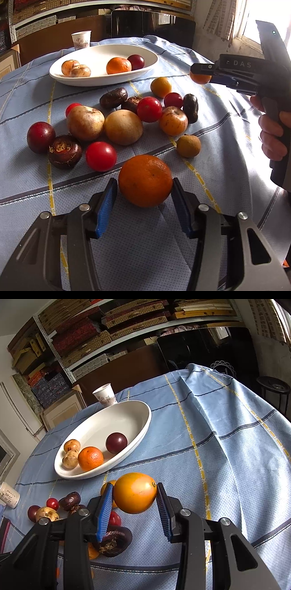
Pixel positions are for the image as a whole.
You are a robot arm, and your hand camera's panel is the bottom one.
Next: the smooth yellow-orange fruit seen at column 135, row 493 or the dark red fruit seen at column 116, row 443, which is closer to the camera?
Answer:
smooth yellow-orange fruit
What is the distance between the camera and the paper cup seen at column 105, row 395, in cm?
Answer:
45
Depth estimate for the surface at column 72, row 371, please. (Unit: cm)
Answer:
114
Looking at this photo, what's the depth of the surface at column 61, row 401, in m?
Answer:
1.25
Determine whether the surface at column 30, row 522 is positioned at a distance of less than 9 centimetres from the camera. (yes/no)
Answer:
no
